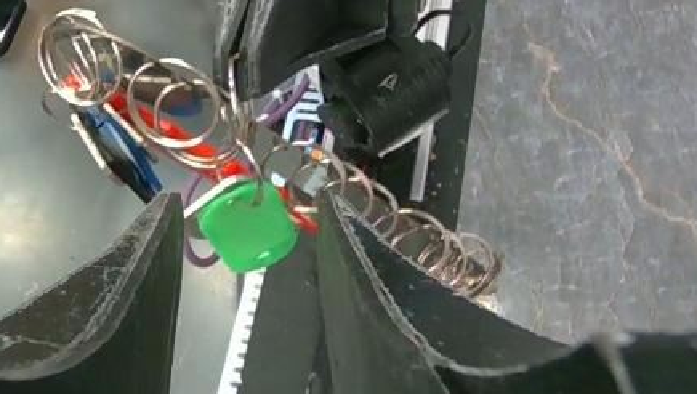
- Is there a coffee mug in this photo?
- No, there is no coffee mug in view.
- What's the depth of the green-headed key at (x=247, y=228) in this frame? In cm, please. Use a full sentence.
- Relative to the camera, the green-headed key at (x=247, y=228) sits at a depth of 17.5 cm.
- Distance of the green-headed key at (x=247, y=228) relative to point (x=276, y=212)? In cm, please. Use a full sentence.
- The real-world distance between point (x=276, y=212) and the green-headed key at (x=247, y=228) is approximately 0.8 cm.
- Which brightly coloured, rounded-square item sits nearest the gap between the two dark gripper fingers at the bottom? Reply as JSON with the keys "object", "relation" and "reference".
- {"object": "green rounded-square item", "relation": "next to", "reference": "gap between the two dark gripper fingers"}
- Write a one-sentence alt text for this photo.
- Dark gripper fingers hover around a jumble of metal rings, a wire coil and colourful items, beside a grey stone-look surface.
